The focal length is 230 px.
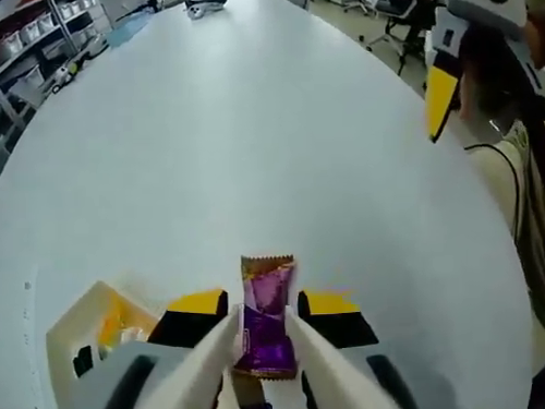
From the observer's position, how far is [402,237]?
0.522 ft

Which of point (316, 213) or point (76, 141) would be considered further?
point (76, 141)

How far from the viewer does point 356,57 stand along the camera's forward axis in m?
0.297

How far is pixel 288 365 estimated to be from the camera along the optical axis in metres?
0.118

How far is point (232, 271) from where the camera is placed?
164mm

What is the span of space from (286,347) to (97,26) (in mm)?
4443

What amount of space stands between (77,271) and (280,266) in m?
0.216

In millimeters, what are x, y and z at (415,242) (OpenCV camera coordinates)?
(113, 32, 155)

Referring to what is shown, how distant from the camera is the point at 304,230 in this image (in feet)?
0.569

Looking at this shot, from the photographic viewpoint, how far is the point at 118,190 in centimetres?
21.8

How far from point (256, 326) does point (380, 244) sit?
106 mm

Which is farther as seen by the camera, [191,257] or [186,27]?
[186,27]

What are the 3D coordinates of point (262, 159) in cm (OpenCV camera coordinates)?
(-1.0, -4.2, 21.2)

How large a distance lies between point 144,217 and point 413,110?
12.67 inches

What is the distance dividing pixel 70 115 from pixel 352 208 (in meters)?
0.640

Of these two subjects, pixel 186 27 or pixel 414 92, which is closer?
pixel 414 92

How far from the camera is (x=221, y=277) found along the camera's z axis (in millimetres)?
162

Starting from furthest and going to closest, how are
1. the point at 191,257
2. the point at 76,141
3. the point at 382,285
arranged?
the point at 76,141, the point at 191,257, the point at 382,285

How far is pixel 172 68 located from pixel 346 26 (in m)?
2.726

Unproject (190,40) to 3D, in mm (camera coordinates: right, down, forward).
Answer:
(-198, -401, 434)

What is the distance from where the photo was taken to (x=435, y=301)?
130 millimetres

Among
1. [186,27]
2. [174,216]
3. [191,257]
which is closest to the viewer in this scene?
[191,257]

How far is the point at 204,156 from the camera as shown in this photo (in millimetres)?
223
